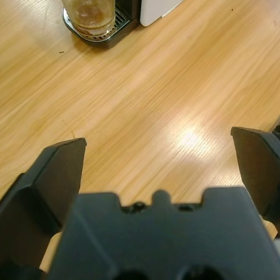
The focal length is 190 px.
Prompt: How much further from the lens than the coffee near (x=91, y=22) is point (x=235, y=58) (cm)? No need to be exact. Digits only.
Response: 7

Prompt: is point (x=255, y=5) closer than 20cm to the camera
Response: no

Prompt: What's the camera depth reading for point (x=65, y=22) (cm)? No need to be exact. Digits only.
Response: 29

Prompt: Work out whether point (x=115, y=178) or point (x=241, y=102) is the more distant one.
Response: point (x=241, y=102)

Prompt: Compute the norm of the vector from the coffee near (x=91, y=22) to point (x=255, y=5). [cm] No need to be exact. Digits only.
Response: 33

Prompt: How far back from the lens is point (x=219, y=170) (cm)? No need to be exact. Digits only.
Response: 29

